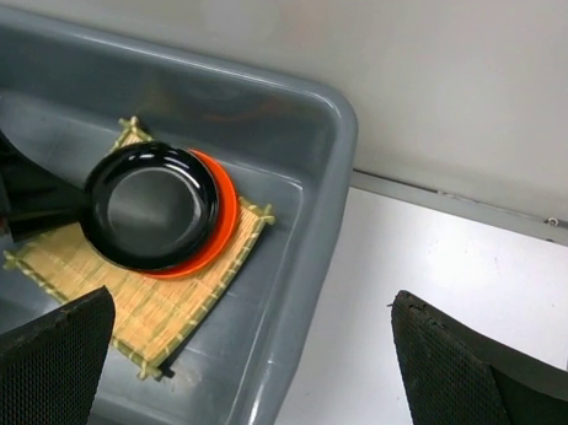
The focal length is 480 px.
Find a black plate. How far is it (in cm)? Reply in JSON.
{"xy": [149, 221], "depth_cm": 54.1}
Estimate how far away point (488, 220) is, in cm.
54.7
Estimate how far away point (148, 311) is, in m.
0.52
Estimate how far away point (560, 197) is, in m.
0.49
